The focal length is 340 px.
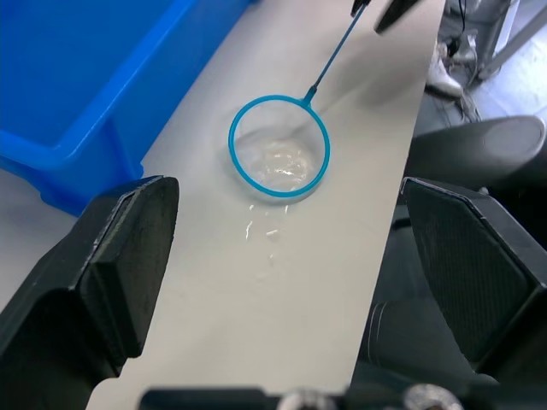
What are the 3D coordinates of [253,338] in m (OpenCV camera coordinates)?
(-0.011, 0.081, 0.199)

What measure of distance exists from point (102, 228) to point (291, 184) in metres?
0.194

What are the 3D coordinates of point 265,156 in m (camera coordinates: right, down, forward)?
(-0.004, -0.035, 0.255)

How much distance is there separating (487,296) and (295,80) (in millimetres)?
261

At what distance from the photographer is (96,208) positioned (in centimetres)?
6.8

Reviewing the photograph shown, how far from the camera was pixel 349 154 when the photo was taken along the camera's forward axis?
0.268m

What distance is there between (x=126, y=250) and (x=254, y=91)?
0.244 m

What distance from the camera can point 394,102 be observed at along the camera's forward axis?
0.298 meters

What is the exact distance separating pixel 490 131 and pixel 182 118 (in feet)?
1.285

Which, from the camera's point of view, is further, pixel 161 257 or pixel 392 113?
pixel 392 113

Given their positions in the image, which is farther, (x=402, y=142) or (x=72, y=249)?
(x=402, y=142)

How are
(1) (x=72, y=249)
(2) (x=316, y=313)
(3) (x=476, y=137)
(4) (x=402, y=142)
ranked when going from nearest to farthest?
(1) (x=72, y=249), (2) (x=316, y=313), (4) (x=402, y=142), (3) (x=476, y=137)

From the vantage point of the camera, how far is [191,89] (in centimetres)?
27.8

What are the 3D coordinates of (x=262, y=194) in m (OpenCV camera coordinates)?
(-0.006, -0.006, 0.245)

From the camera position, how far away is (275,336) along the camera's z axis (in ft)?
0.660

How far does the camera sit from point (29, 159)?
13.1 cm

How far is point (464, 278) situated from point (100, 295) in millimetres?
72

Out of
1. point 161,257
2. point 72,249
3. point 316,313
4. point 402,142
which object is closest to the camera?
point 72,249

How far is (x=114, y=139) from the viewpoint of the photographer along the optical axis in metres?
0.172

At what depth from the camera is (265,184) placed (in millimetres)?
247

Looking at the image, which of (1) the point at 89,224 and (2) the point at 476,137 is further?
(2) the point at 476,137

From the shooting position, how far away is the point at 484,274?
65mm
